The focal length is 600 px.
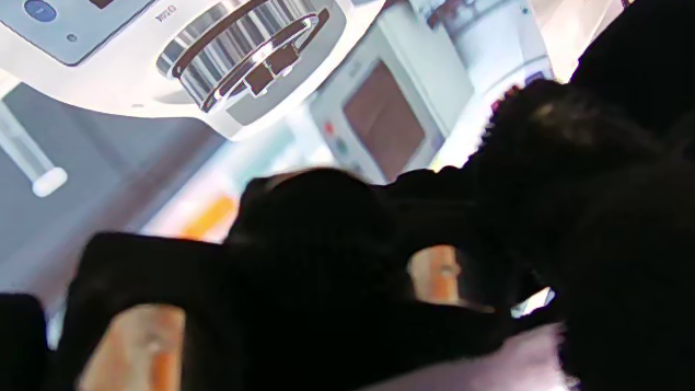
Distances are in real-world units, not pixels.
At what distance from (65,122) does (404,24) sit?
71.7 centimetres

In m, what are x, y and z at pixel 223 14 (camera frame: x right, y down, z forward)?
(-0.167, -0.239, 0.795)

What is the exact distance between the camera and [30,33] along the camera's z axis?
0.582 m

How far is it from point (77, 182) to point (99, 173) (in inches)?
1.07

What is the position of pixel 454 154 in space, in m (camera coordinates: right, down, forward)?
(0.198, -0.075, 1.207)

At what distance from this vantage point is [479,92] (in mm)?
1327

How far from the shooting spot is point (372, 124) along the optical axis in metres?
1.019

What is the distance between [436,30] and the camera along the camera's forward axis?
4.060ft

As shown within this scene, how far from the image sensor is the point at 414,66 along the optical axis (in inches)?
45.17

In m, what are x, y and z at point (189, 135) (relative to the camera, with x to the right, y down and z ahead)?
(-0.193, -0.073, 0.714)

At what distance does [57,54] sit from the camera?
1.971 ft

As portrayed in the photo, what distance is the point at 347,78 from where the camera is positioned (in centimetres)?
98.7

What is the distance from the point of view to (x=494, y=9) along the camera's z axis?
4.355 feet

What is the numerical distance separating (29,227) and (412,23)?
0.830 m

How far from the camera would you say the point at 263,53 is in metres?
0.843
